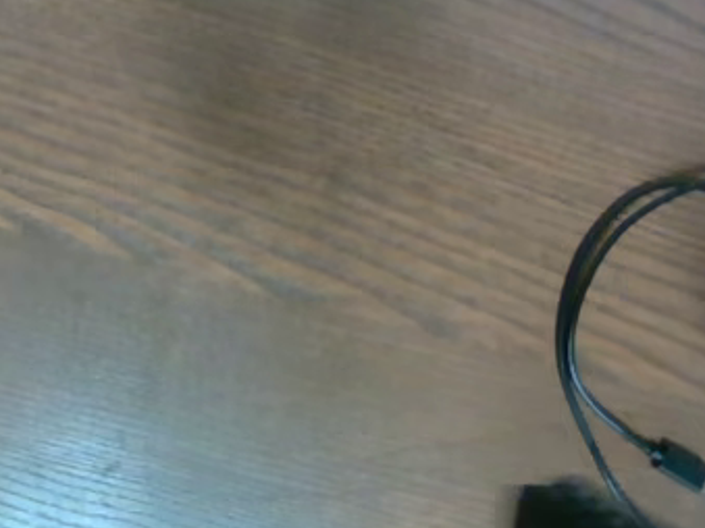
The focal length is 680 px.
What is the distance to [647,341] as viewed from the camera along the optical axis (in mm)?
414

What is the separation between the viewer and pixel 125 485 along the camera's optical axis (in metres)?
0.34

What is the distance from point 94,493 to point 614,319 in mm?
302

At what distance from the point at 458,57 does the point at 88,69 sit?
20.6 cm

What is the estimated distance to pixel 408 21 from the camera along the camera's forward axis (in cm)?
39.4

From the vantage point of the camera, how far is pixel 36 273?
1.085ft

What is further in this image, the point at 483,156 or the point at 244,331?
the point at 483,156

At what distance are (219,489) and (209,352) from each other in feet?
0.24

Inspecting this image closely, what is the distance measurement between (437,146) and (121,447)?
0.24m

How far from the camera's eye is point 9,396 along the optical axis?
12.70 inches

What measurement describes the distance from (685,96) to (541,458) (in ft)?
0.74

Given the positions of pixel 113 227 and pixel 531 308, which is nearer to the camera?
pixel 113 227

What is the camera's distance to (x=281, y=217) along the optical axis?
36.6 centimetres

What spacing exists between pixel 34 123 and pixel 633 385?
1.183 feet

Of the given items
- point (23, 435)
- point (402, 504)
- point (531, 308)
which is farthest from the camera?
point (531, 308)

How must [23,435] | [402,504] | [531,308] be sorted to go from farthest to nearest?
[531,308]
[402,504]
[23,435]

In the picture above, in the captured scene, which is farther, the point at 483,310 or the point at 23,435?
the point at 483,310

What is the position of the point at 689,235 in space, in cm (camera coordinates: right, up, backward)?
(19.0, 1.6, -42.6)

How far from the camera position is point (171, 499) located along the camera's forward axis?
1.115ft

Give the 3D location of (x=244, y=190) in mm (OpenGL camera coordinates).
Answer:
(-59, 40, -362)

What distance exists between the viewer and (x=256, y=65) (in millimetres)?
369

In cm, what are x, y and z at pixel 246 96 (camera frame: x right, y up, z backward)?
(-5.8, 9.1, -36.7)

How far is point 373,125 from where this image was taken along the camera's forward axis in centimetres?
38.3
